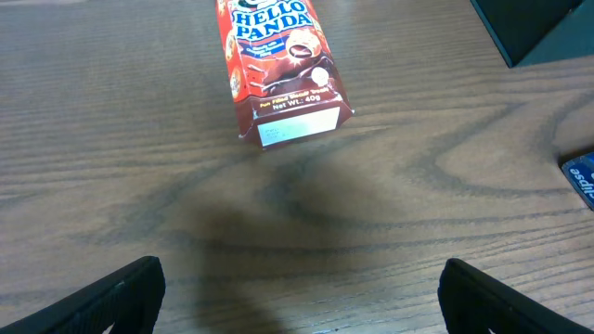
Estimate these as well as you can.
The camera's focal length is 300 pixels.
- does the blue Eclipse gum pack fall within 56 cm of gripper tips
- Yes
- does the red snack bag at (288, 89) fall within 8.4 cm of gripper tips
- No
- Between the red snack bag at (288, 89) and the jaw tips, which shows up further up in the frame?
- The red snack bag at (288, 89)
